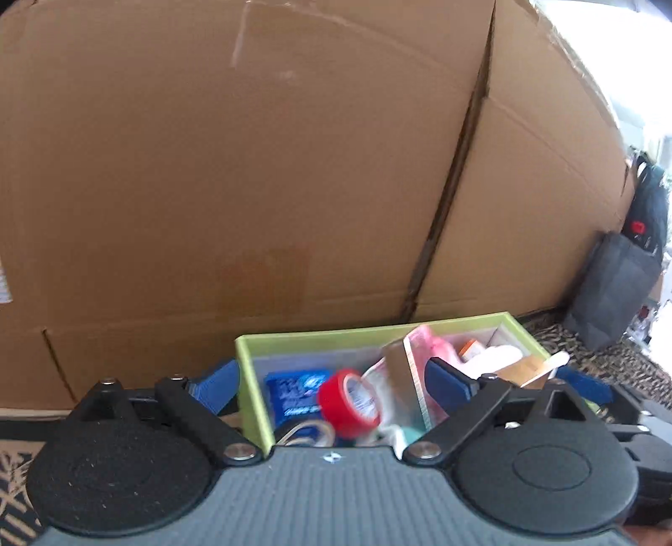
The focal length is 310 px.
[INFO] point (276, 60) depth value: 5.8 in
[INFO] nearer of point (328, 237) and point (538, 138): Point (328, 237)
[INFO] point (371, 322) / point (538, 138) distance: 11.6 in
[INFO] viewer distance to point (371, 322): 12.3 in
